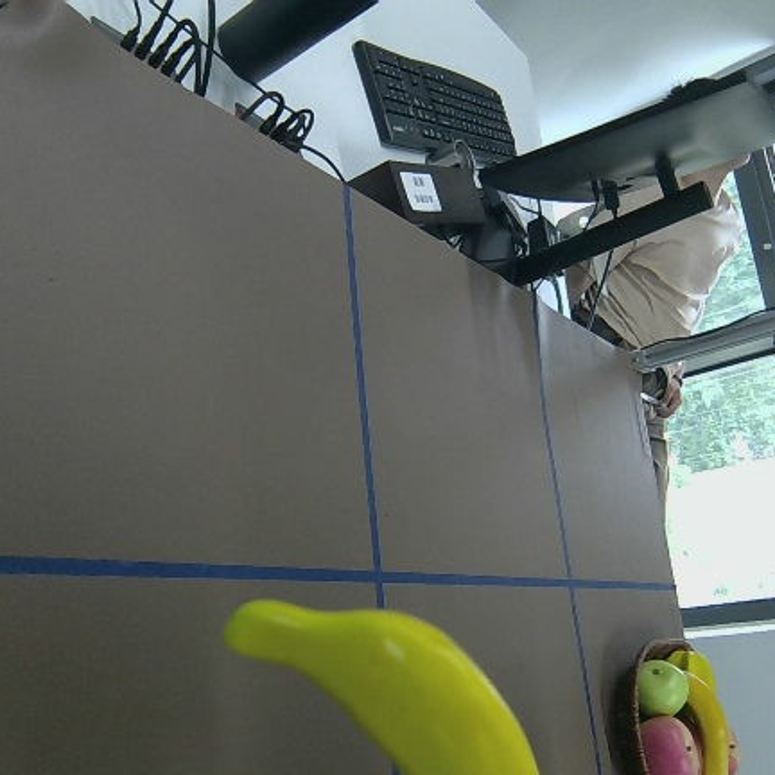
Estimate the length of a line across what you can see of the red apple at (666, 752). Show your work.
True size ≈ 6.4 cm
Opposite edges: (647, 758), (695, 744)
Size in pixels = √((695 - 647)² + (758 - 744)²) = 50 px
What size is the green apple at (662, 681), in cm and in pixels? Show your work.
True size ≈ 6.7 cm
Opposite edges: (662, 661), (662, 714)
Size in pixels = 714 - 661 = 53 px
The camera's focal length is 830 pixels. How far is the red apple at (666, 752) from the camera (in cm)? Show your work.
Depth = focal length · true size / size in pixels = 830 · 6.4 / 50 = 106.2 cm
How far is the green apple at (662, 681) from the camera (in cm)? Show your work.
Depth = focal length · true size / size in pixels = 830 · 6.7 / 53 = 104.9 cm
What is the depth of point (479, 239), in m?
1.19
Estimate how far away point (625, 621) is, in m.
1.16
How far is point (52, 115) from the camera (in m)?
0.57
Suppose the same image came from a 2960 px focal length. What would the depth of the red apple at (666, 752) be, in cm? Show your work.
Depth = focal length · true size / size in pixels = 2960 · 6.4 / 50 = 378.9 cm
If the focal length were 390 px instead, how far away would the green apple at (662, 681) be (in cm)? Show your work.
Depth = focal length · true size / size in pixels = 390 · 6.7 / 53 = 49.3 cm
